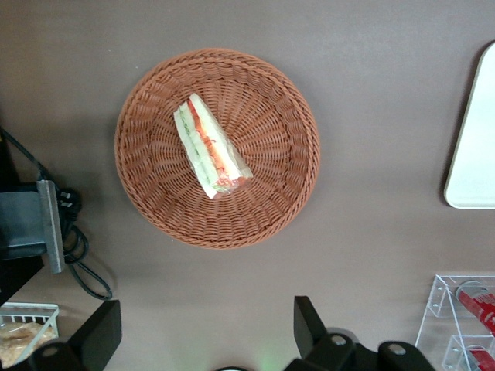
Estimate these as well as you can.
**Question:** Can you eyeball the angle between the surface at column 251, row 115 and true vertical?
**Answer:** about 81 degrees

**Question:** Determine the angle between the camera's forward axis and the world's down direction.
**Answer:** about 19 degrees

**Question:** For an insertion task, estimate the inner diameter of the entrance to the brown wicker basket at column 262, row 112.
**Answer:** about 0.275 m

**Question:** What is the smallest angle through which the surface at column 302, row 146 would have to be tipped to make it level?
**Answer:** about 63 degrees

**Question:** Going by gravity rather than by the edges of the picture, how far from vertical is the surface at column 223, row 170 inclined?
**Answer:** about 50 degrees

